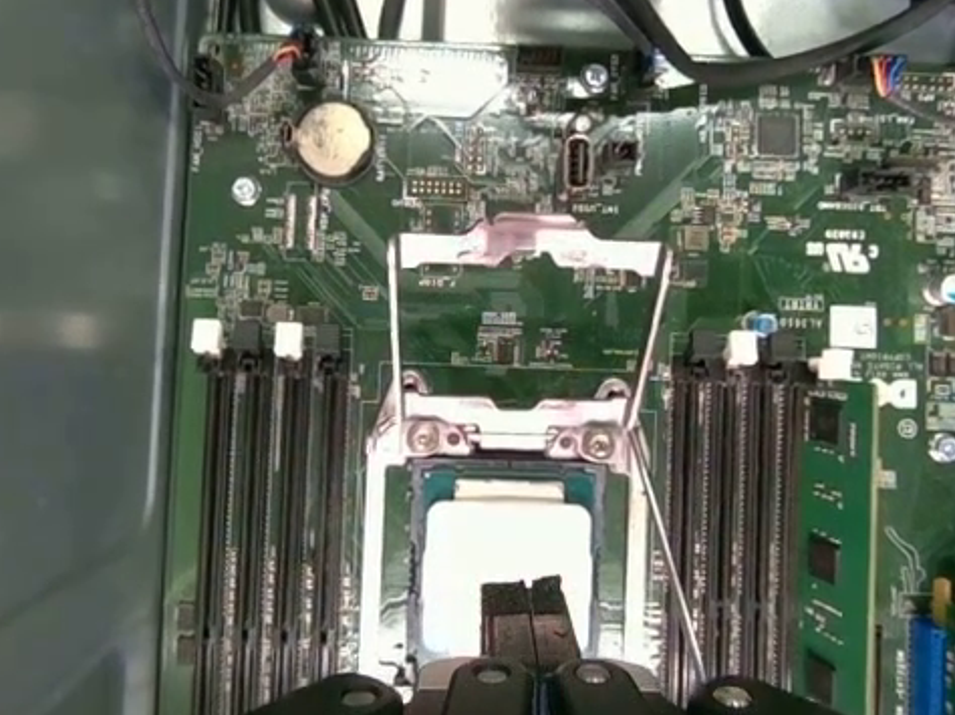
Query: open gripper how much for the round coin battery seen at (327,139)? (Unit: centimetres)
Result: About 2.2 centimetres across.
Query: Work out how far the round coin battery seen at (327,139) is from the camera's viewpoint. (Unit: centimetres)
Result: 21.3 centimetres.
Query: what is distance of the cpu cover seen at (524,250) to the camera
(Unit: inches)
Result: I'd estimate 8.5 inches.
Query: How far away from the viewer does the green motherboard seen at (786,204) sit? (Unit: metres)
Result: The camera is 0.222 metres from the green motherboard seen at (786,204).
